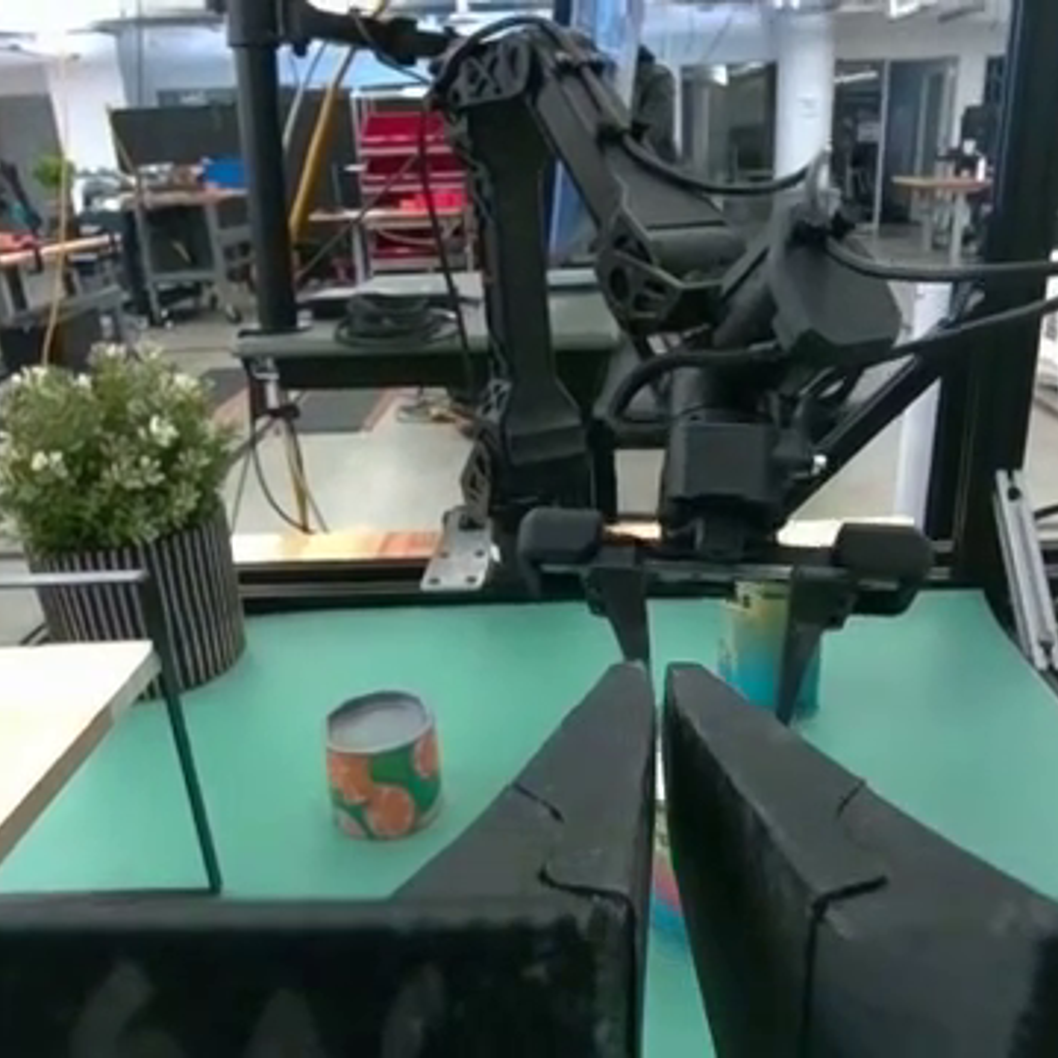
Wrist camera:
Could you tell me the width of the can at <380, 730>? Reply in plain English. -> That'd be about 5.8 cm.
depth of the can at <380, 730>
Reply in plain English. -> Depth: 51.9 cm.
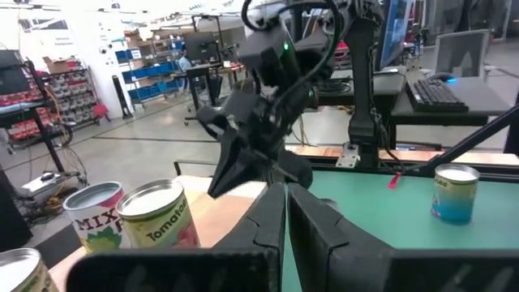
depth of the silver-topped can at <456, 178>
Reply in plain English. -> Depth: 48.5 cm.
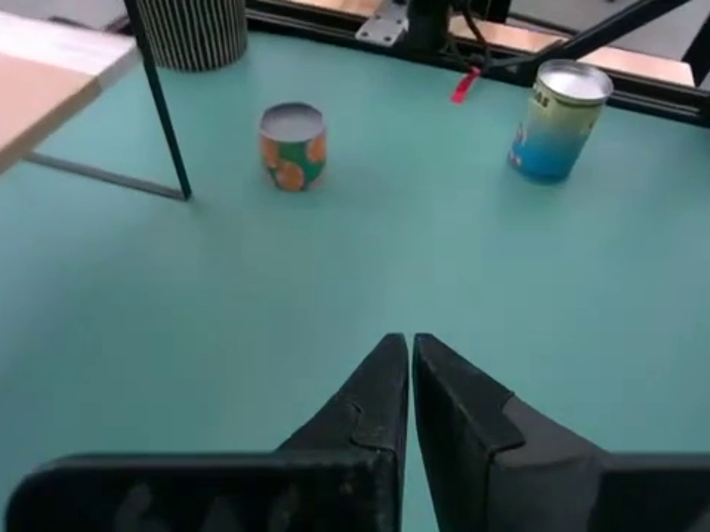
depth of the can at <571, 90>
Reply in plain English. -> Depth: 42.5 cm.
